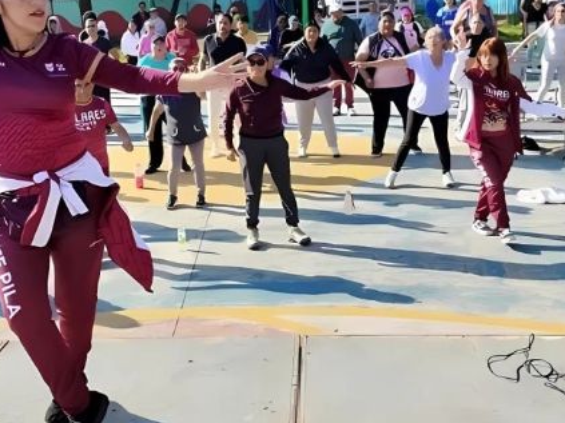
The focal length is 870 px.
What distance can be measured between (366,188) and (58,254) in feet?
21.2

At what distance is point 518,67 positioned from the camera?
55.0 ft

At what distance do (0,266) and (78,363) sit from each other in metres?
0.55

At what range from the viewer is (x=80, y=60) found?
3.57m

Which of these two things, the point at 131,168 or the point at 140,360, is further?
the point at 131,168

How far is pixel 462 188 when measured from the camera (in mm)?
9581

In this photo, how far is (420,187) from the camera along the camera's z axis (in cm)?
968

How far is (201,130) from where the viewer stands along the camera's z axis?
883 centimetres

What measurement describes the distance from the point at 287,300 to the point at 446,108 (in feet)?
12.7

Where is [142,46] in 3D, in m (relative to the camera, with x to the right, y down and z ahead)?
(-2.36, -2.79, 14.53)

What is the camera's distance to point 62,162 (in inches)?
140

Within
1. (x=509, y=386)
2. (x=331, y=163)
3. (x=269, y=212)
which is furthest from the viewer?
(x=331, y=163)

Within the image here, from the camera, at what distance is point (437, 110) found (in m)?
9.33

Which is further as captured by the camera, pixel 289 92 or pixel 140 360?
pixel 289 92

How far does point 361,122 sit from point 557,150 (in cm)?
376

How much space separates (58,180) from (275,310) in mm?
2873

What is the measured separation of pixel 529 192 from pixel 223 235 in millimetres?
3224

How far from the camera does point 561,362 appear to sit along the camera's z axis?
4543 mm

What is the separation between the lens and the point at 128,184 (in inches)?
405

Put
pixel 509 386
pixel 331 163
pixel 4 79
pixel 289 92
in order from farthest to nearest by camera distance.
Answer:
1. pixel 331 163
2. pixel 289 92
3. pixel 509 386
4. pixel 4 79

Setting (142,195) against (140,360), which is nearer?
(140,360)

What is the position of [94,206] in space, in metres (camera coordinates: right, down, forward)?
(-0.79, -0.02, 3.62)

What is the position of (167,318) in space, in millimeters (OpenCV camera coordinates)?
(-799, 742, 6045)
